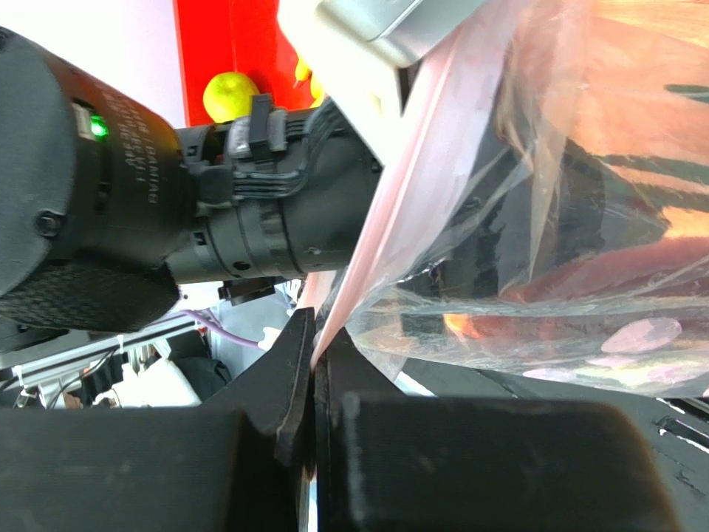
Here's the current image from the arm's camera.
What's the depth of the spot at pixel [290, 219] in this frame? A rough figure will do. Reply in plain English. The depth of the spot at pixel [290, 219] is 16 cm.
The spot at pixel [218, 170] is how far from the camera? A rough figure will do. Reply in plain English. The spot at pixel [218, 170] has a depth from the camera of 15 cm.
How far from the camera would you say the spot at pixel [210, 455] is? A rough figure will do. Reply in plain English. The distance from the camera to the spot at pixel [210, 455] is 3 cm.
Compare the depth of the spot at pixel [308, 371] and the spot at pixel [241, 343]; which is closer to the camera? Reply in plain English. Looking at the spot at pixel [308, 371] and the spot at pixel [241, 343], what sits nearer the lens is the spot at pixel [308, 371].
